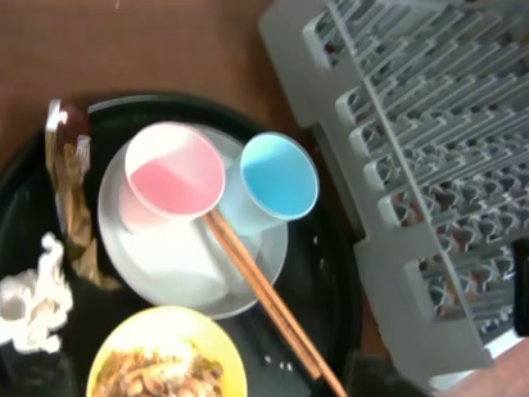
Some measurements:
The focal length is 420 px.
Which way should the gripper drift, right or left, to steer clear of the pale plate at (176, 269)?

right

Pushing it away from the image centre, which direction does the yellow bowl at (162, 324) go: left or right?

left

